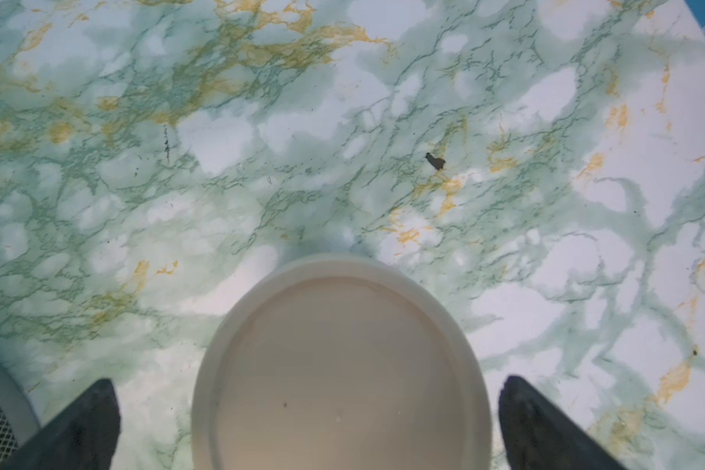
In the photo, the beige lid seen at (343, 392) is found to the right of the gripper.
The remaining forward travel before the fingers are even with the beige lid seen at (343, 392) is 0.008 meters.
